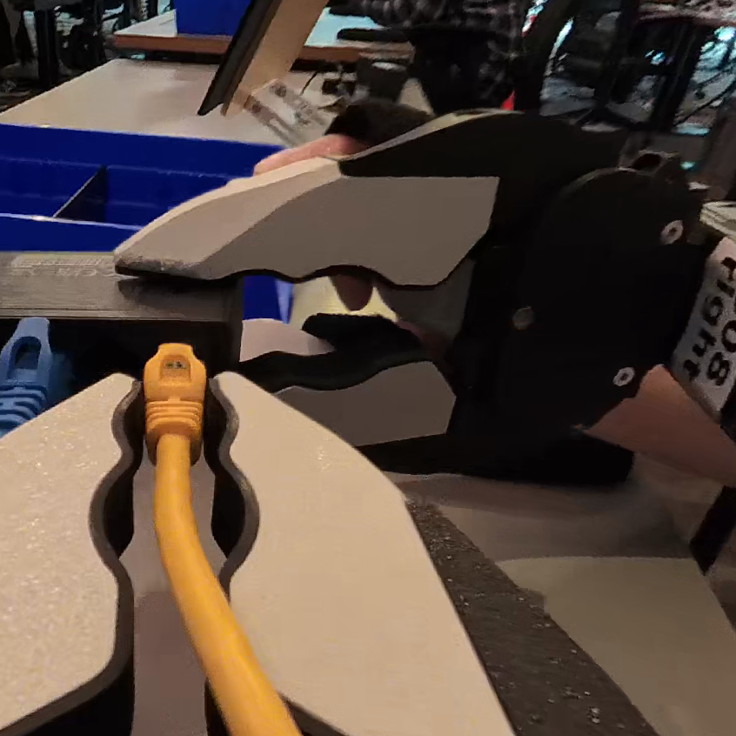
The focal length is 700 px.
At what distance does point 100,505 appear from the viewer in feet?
0.283

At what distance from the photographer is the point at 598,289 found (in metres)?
0.207

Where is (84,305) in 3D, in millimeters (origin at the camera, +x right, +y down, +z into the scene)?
(-63, -14, 146)

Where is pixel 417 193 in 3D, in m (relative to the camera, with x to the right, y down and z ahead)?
(0.008, -0.040, 0.176)

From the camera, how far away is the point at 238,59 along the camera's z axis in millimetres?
768

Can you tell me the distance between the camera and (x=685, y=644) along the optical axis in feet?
1.018

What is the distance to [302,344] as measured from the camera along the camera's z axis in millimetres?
222

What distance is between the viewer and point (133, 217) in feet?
1.733

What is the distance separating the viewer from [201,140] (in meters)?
0.518

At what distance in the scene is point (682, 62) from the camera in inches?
201.82

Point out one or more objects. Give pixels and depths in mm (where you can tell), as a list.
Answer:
- blue ethernet cord (19, 369)
- yellow ethernet cord (170, 386)
- black switch (60, 291): 152 mm
